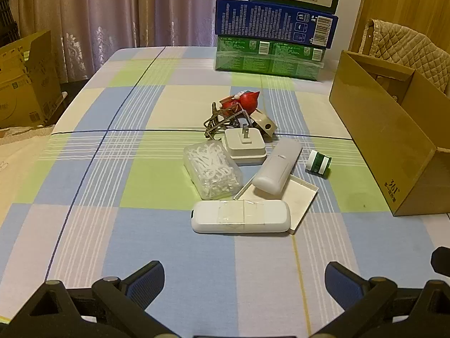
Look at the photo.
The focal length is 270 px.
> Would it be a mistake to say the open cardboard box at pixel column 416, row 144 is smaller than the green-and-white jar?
Yes.
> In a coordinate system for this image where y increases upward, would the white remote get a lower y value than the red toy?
Yes.
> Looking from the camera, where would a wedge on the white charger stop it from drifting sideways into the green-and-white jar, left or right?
Right.
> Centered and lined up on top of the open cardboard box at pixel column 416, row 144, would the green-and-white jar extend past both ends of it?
No.
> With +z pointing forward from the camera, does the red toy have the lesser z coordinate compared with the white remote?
No.
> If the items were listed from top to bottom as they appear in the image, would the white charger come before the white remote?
Yes.
